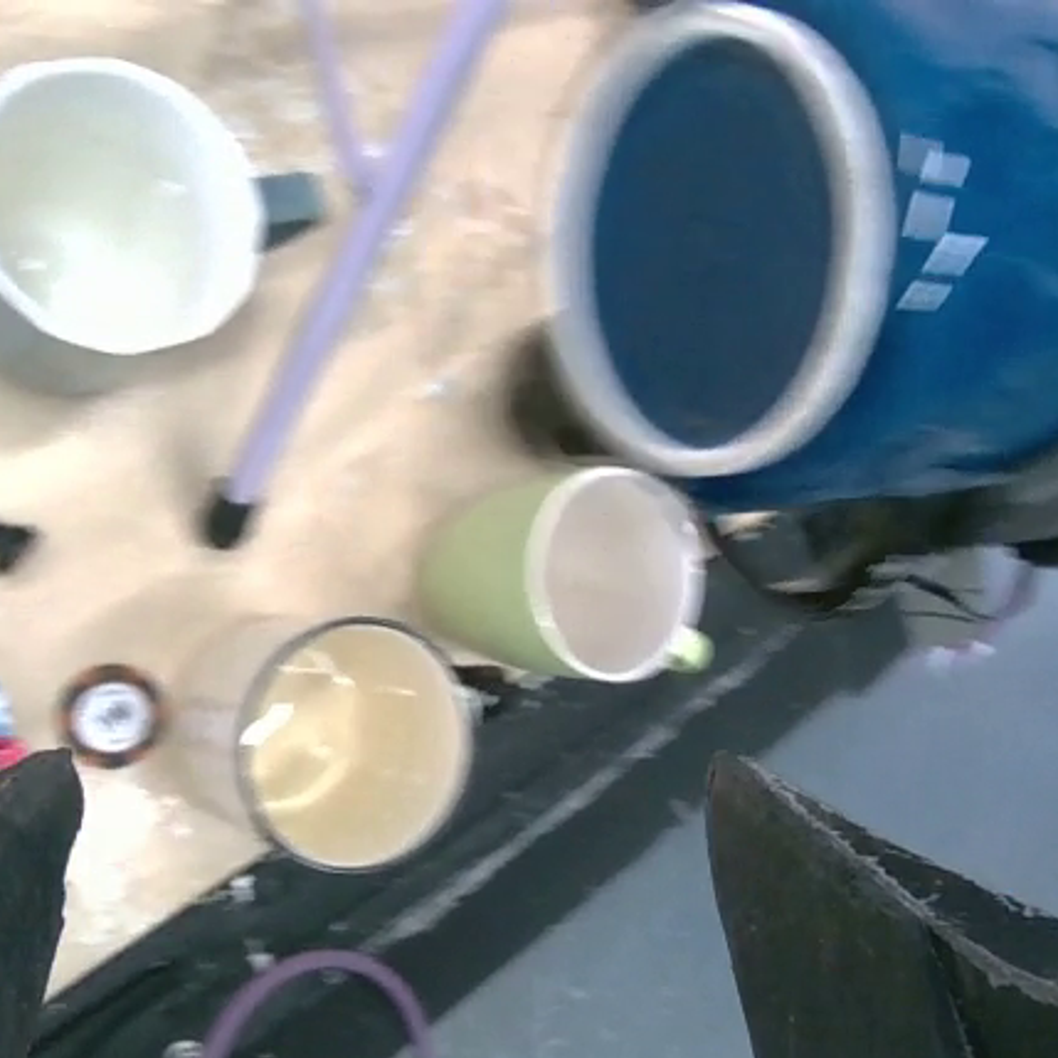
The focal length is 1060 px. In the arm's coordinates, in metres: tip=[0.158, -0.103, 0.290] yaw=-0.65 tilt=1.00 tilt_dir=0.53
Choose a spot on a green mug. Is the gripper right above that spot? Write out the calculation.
Green mug: at (610, 561)
Going straight down, the gripper lands at: (26, 700)
Error right in the picture ~ 0.215 m
Error up in the picture ~ 0.057 m
Picture right, in the arm's axes = (cos(yaw), sin(yaw)) = (cos(-0.65), sin(-0.65)) = (0.796, -0.605)
Picture up, in the arm's axes = (-sin(yaw), cos(yaw)) = (0.605, 0.796)
Move = error right * picture right + error up * picture up = 0.215 * (0.796, -0.605) + 0.057 * (0.605, 0.796) = (0.206, -0.085) m
Target = tip + move = (0.158, -0.103) + (0.206, -0.085) = (0.364, -0.188) m
Distance to move = sqrt(0.206**2 + (-0.085)**2) = 0.223 m
Lined up (within 0.02 m)? 0.223 >= 0.02, so no
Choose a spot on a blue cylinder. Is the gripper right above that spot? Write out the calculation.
Blue cylinder: at (921, 208)
Going straight down, the gripper lands at: (26, 700)
Error right in the picture ~ 0.059 m
Error up in the picture ~ 0.079 m
Picture right, in the arm's axes = (cos(yaw), sin(yaw)) = (cos(-0.65), sin(-0.65)) = (0.796, -0.605)
Picture up, in the arm's axes = (-sin(yaw), cos(yaw)) = (0.605, 0.796)
Move = error right * picture right + error up * picture up = 0.059 * (0.796, -0.605) + 0.079 * (0.605, 0.796) = (0.095, 0.027) m
Target = tip + move = (0.158, -0.103) + (0.095, 0.027) = (0.253, -0.076) m
Distance to move = sqrt(0.095**2 + 0.027**2) = 0.099 m
Lined up (within 0.02 m)? 0.099 >= 0.02, so no
